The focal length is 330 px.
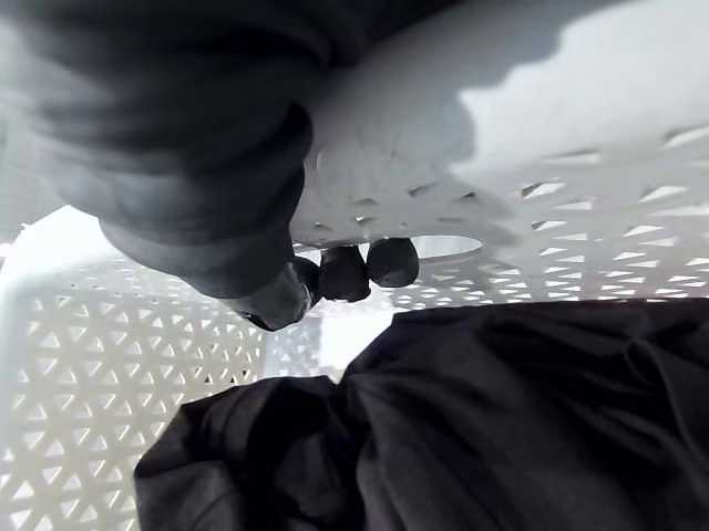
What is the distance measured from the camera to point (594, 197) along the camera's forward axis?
78 millimetres

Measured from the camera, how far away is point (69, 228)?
0.405 ft

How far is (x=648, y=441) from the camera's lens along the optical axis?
0.380 feet

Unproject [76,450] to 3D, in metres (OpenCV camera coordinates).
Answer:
(-0.136, 0.087, 0.167)

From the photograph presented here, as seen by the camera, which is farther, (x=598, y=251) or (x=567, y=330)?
(x=567, y=330)

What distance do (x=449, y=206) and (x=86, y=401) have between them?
0.20m

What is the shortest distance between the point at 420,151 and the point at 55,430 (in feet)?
0.69

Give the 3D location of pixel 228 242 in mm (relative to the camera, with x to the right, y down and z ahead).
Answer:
(-24, -7, 67)

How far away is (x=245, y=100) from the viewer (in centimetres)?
4.8

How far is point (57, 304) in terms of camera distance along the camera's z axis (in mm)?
166

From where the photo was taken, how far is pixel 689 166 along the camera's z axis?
64 millimetres

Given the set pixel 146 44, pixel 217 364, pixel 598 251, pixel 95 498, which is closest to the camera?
pixel 146 44

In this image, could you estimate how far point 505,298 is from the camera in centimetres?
16.2

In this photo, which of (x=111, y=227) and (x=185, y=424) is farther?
(x=185, y=424)

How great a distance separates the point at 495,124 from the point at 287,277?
0.06 m

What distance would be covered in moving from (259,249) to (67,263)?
0.12 metres

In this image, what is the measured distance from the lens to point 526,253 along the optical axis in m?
0.11

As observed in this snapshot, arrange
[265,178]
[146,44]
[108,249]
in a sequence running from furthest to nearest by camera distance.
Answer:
[108,249] → [265,178] → [146,44]

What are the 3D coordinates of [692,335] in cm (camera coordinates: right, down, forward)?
(14.2, 2.4, 13.5)

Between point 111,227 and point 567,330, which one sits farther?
point 567,330

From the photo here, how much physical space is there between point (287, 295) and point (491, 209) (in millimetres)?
59

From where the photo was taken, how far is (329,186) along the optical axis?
0.08 metres

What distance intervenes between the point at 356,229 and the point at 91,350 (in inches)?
6.61
